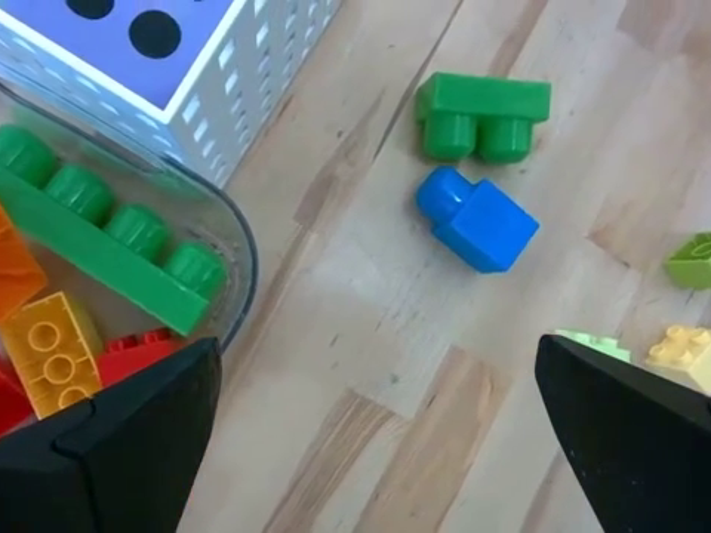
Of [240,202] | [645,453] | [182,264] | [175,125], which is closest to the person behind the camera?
[645,453]

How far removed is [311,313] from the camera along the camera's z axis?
257 mm

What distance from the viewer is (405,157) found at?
26.8 centimetres

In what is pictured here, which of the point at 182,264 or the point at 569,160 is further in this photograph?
the point at 569,160

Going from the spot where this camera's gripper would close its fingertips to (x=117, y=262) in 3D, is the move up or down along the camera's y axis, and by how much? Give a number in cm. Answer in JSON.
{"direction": "up", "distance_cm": 2.2}

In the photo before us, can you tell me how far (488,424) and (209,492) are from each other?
0.511ft

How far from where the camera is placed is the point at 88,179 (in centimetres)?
21.6

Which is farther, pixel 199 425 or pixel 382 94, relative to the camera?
pixel 382 94

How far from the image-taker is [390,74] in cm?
26.8

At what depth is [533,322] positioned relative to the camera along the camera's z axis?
0.279m

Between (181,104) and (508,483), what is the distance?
258mm

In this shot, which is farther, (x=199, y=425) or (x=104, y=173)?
(x=104, y=173)

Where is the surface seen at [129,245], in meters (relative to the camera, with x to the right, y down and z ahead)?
(-0.103, -0.010, 0.215)

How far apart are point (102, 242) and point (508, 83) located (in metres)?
0.210

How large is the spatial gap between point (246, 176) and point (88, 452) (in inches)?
8.20

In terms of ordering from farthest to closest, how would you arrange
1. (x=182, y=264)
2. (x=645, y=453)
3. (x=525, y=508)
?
(x=525, y=508) → (x=182, y=264) → (x=645, y=453)

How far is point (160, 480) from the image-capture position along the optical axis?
7.7cm

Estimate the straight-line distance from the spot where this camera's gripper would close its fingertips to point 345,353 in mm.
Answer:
153

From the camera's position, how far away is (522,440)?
275 millimetres

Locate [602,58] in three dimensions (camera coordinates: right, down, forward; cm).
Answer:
(14.8, -12.5, 29.2)

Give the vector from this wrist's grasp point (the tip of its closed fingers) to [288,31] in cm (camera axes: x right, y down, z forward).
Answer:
(-3.4, -11.5, 8.4)

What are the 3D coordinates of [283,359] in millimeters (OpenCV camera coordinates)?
(-38, 49, 253)

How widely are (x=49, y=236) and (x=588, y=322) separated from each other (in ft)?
0.937

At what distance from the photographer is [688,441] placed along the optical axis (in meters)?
0.067

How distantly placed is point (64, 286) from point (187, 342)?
6.7cm

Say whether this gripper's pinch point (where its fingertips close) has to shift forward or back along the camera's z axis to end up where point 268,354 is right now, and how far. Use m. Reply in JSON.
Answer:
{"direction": "forward", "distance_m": 0.142}

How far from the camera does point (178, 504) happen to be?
8.4cm
